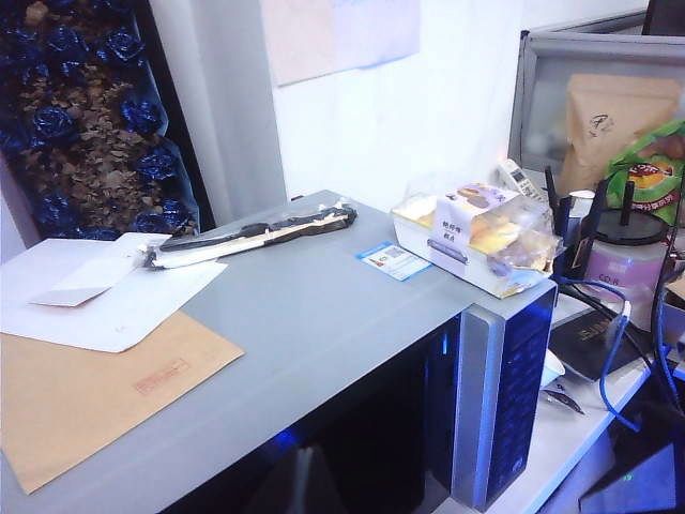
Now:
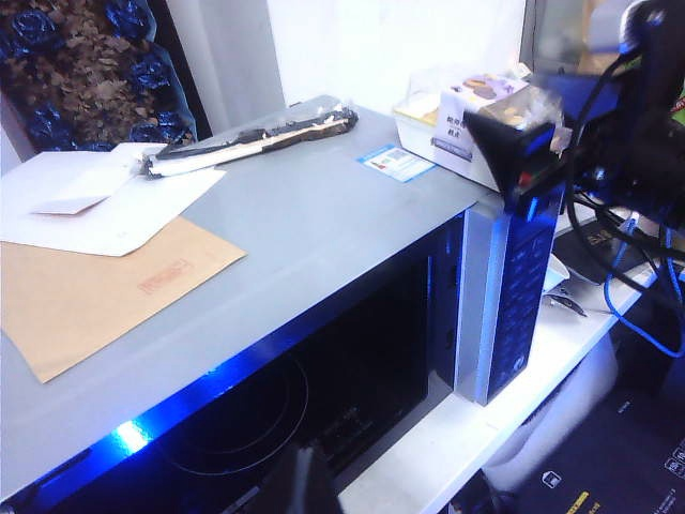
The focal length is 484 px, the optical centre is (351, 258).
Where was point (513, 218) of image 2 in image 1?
[508, 321]
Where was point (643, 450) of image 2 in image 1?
out of view
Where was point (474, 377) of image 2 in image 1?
[472, 480]
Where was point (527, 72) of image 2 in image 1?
[515, 167]
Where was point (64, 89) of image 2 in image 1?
[74, 178]
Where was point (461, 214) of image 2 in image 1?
[458, 316]
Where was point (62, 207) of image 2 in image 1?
[63, 298]
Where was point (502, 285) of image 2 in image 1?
[499, 387]
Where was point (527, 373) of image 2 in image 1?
[525, 475]
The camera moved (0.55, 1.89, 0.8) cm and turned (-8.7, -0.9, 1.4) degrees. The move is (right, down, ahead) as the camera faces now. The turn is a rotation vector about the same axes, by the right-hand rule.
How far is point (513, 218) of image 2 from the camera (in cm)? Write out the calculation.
Same point in image 1: (508, 321)
Lens distortion: small
Corrected for the turn = (508, 321) rotated by (8.7, 0.9, -1.4) degrees = (516, 243)
Disparity in y = 243 - 218 = 25 px
Pixels from centre = 243 - 258 = -15 px
Depth = (focal length × move down - pixels from centre × move ahead) / disparity = (484 × 1.89 - (-15) × 0.8) / 25 = (914.76 - (-12)) / 25 = 926.76 / 25 = 37.1 cm
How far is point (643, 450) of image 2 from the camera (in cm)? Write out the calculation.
Same point in image 1: out of view, so can't triangulate
Depth by eye ≈ 75.0 cm
